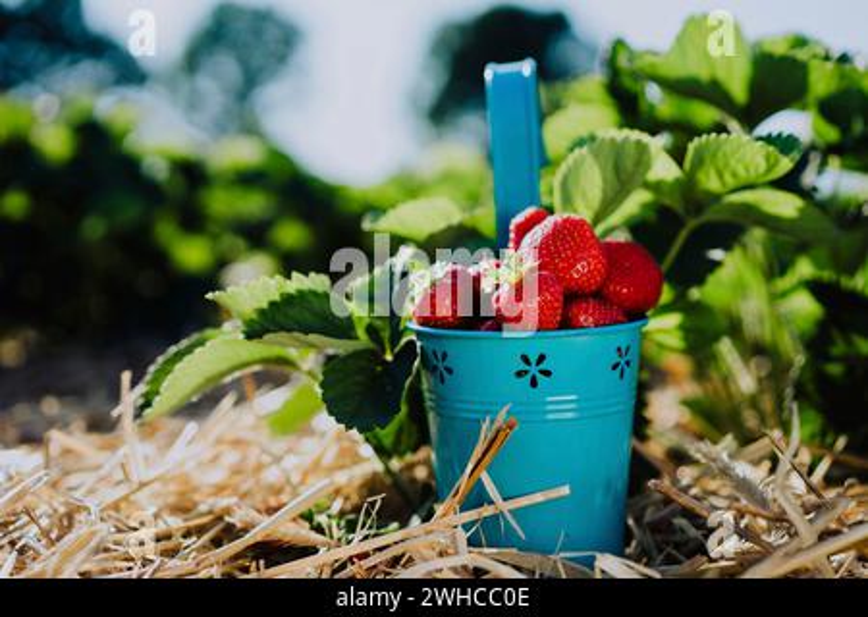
To grasp the bucket handle, what opening width is needed? [cm]
=> 2.4 centimeters, roughly.
how wide is the blue metal bucket, more than 8 centimeters?
=> yep
Longest side of the bucket rim — how long? [cm]
=> 10.1 centimeters, roughly.
How long is the pile of strawberries in reality? [cm]
=> I make the pile of strawberries about 10.7 centimeters.
What depth does the camera see the pile of strawberries at? [cm]
=> About 63.3 centimeters.
